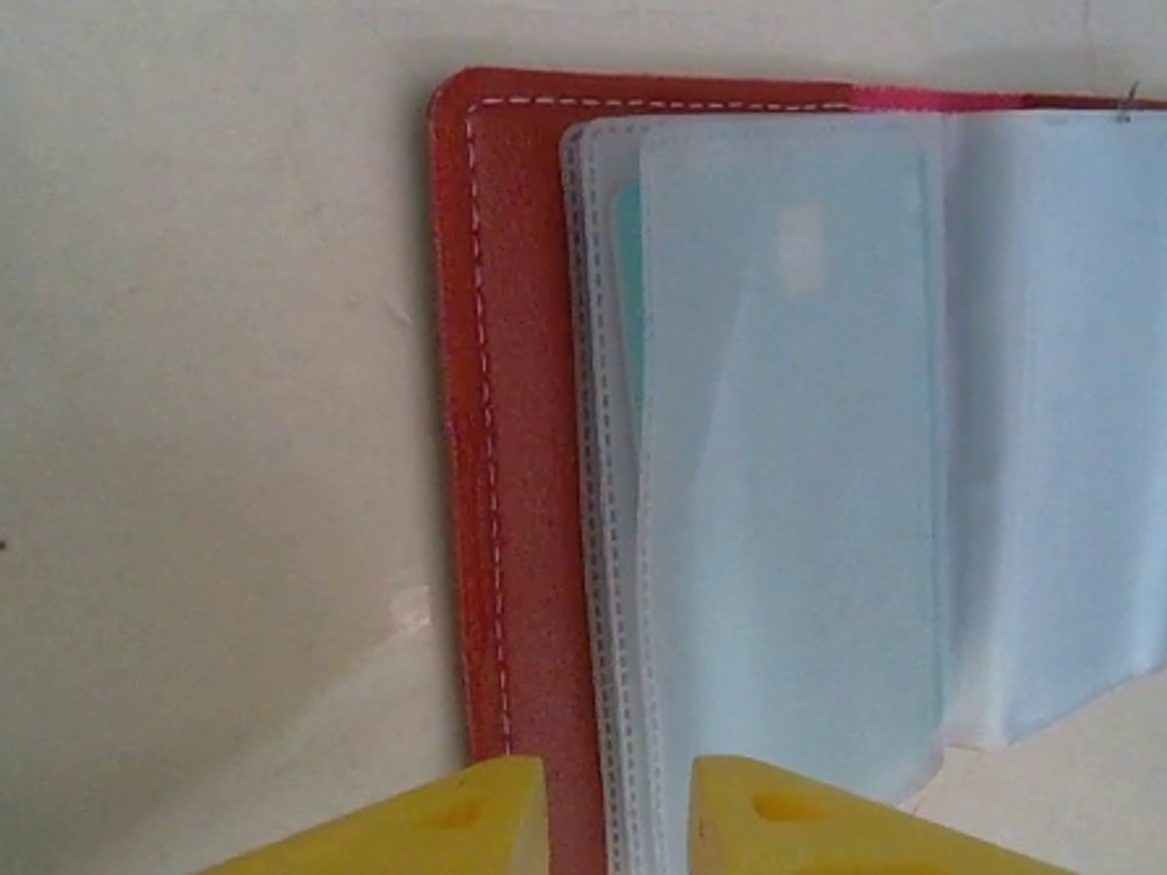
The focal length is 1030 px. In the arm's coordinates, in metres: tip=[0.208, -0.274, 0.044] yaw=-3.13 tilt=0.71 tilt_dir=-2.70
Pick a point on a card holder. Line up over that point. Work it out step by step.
Card holder: at (510, 450)
Spot straight below the gripper: (476, 711)
Error right in the picture ≈ 0.004 m
Error up in the picture ≈ 0.029 m
Picture right, in the arm's axes = (cos(yaw), sin(yaw)) = (cos(-3.13), sin(-3.13)) = (-1.000, -0.012)
Picture up, in the arm's axes = (-sin(yaw), cos(yaw)) = (0.012, -1.000)
Move = error right × picture right + error up × picture up = 0.004 × (-1.000, -0.012) + 0.029 × (0.012, -1.000) = (-0.004, -0.029) m
Goal = tip + move = (0.208, -0.274) + (-0.004, -0.029) = (0.204, -0.303) m
Distance to move = √((-0.004)² + (-0.029)²) = 0.029 m
Already lined up (within 0.02 m)? 0.029 ≥ 0.02, so no
